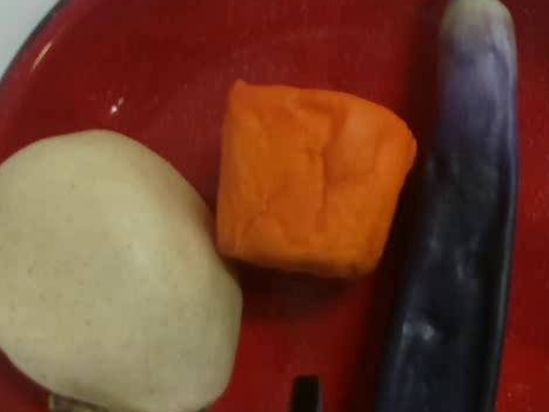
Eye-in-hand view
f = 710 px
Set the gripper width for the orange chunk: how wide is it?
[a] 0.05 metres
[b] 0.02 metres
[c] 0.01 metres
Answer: [a] 0.05 metres
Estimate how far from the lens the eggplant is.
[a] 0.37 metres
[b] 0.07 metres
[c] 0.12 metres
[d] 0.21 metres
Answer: [d] 0.21 metres
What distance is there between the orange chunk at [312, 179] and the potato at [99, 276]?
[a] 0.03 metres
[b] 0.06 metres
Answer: [b] 0.06 metres
